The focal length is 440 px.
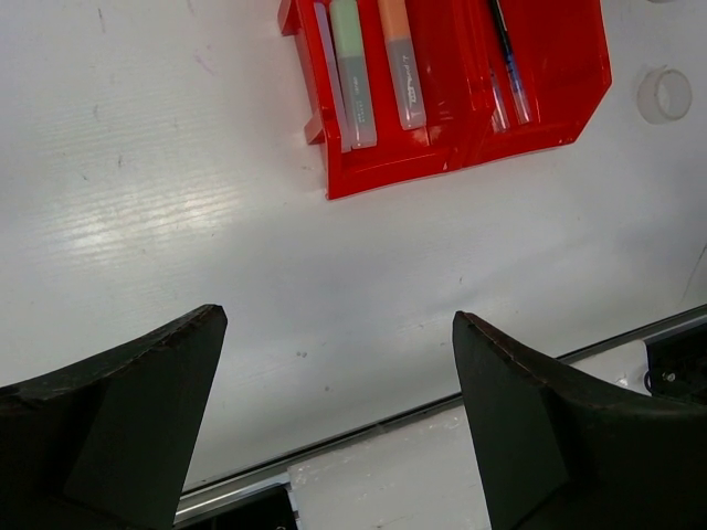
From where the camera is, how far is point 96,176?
0.33 metres

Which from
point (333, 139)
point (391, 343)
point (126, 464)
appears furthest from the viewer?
point (391, 343)

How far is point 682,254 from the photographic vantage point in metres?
0.49

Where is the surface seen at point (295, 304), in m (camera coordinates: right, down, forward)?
(-0.050, 0.030, 0.375)

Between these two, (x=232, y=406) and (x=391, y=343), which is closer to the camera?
(x=232, y=406)

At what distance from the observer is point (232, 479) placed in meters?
0.38

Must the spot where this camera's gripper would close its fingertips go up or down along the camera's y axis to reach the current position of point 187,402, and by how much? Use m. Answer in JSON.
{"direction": "down", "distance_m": 0.020}

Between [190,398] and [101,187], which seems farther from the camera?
[101,187]

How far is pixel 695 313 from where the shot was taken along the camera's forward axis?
1.639 feet

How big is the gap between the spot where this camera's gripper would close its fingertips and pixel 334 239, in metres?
0.23

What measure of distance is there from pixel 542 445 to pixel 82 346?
0.35 meters

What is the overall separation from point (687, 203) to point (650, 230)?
0.06 m

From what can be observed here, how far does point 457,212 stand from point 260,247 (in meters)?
0.18

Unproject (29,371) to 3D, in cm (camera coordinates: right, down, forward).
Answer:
(-24.6, 7.8, 32.6)

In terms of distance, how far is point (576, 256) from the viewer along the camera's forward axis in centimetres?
44.8

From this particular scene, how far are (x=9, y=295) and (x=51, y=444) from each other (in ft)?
1.07

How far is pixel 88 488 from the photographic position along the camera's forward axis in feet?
0.25

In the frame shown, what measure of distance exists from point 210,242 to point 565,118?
1.070 ft

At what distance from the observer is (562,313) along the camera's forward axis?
0.45m

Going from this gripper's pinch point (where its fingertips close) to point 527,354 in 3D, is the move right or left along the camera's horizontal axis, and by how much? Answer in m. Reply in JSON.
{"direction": "right", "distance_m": 0.047}

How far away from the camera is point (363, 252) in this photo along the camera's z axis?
0.39 metres

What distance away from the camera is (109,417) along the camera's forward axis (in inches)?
3.24

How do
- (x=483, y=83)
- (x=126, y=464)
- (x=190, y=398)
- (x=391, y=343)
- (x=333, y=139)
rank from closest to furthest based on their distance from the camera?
(x=126, y=464) < (x=190, y=398) < (x=333, y=139) < (x=483, y=83) < (x=391, y=343)

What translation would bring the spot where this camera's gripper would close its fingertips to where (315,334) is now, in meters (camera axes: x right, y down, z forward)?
(-0.027, 0.040, 0.233)

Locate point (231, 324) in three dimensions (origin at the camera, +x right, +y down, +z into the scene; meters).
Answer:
(-0.102, 0.046, 0.362)

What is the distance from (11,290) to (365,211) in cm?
28.0

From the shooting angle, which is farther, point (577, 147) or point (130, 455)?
point (577, 147)
